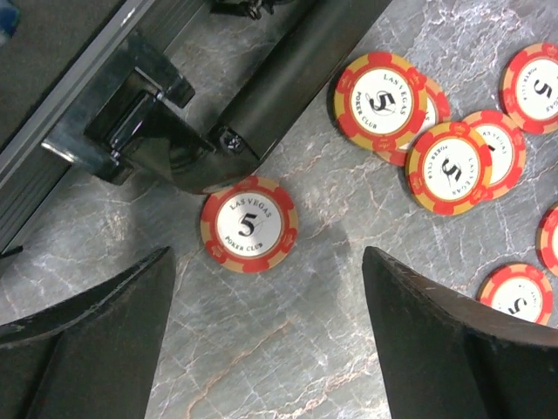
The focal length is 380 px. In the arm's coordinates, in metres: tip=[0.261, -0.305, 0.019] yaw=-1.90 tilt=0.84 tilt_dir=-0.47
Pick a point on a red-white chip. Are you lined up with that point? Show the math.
Red-white chip: at (515, 292)
Spot straight below the gripper: (266, 255)
Offset right in the image ≈ 0.118 m
Offset up in the image ≈ -0.022 m
Image right, in the arm's axes = (cos(yaw), sin(yaw)) = (cos(-1.90), sin(-1.90)) = (-0.323, -0.946)
Image up, in the arm's axes = (-sin(yaw), cos(yaw)) = (0.946, -0.323)
Move = offset right × image right + offset up × image up = 0.118 × (-0.323, -0.946) + (-0.022) × (0.946, -0.323) = (-0.059, -0.105) m
Goal = tip + move = (0.261, -0.305) + (-0.059, -0.105) = (0.202, -0.410) m
Distance to move = √((-0.059)² + (-0.105)²) = 0.120 m
Lined up (within 0.02 m)? 0.120 ≥ 0.02, so no
